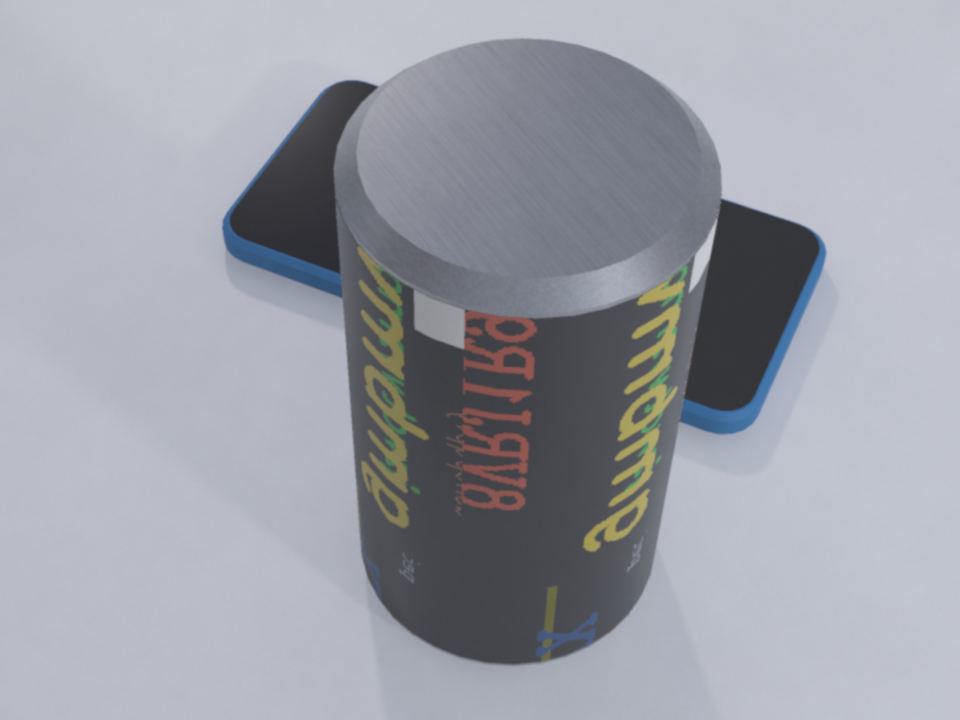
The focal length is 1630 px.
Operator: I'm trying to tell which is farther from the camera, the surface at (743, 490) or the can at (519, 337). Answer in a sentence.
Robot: Of the pair the surface at (743, 490) and the can at (519, 337), the one farther out is the surface at (743, 490).
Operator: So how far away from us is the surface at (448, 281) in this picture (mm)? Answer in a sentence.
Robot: The estimated depth of the surface at (448, 281) from the camera is 258 mm.
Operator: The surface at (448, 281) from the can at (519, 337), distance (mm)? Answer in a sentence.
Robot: distance from the surface at (448, 281) to the can at (519, 337) is roughly 15 mm
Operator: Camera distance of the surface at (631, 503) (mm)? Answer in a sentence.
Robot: In this image, the depth of the surface at (631, 503) is roughly 312 mm.
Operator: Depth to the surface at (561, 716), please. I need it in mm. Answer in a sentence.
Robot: The depth of the surface at (561, 716) is 342 mm.
